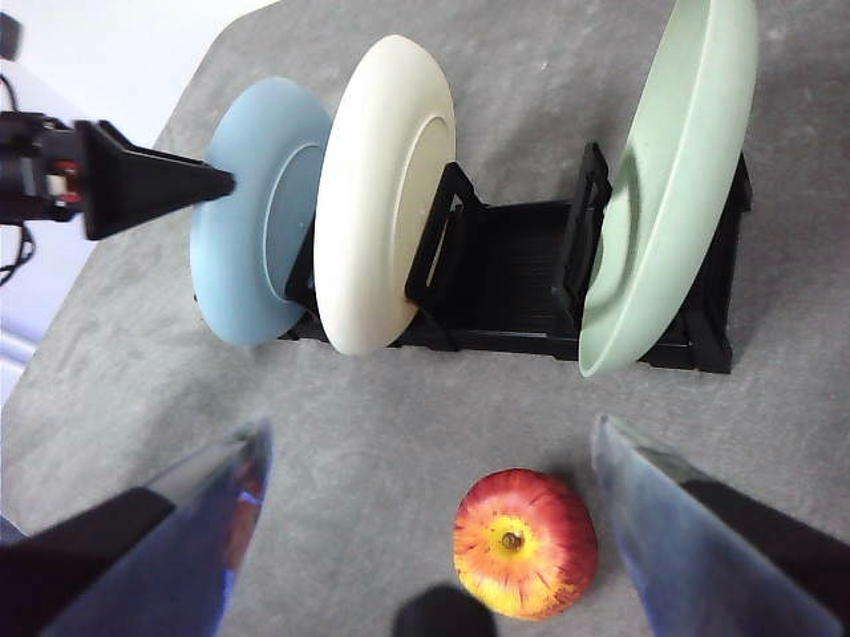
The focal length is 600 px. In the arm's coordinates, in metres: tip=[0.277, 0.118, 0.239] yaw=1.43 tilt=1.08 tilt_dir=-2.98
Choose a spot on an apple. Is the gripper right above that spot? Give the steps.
Apple: at (526, 551)
Spot straight below the gripper: (655, 611)
Gap right in the image ≈ -0.043 m
Gap up in the image ≈ 0.020 m
Image right, in the arm's axes = (cos(yaw), sin(yaw)) = (cos(1.43), sin(1.43)) = (0.140, 0.990)
Image up, in the arm's axes = (-sin(yaw), cos(yaw)) = (-0.990, 0.140)
Move = gap right × image right + gap up × image up = -0.043 × (0.140, 0.990) + 0.020 × (-0.990, 0.140) = (-0.026, -0.040) m
Target = tip + move = (0.277, 0.118) + (-0.026, -0.040) = (0.251, 0.078) m
Length of the move = √((-0.026)² + (-0.040)²) = 0.048 m
Lined up (within 0.02 m)? 0.048 ≥ 0.02, so no
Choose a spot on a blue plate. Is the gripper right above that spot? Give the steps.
Blue plate: at (270, 138)
Spot straight below the gripper: (655, 611)
Gap right in the image ≈ -0.164 m
Gap up in the image ≈ 0.279 m
Image right, in the arm's axes = (cos(yaw), sin(yaw)) = (cos(1.43), sin(1.43)) = (0.140, 0.990)
Image up, in the arm's axes = (-sin(yaw), cos(yaw)) = (-0.990, 0.140)
Move = gap right × image right + gap up × image up = -0.164 × (0.140, 0.990) + 0.279 × (-0.990, 0.140) = (-0.299, -0.123) m
Target = tip + move = (0.277, 0.118) + (-0.299, -0.123) = (-0.022, -0.005) m
Length of the move = √((-0.299)² + (-0.123)²) = 0.323 m
Lined up (within 0.02 m)? 0.323 ≥ 0.02, so no
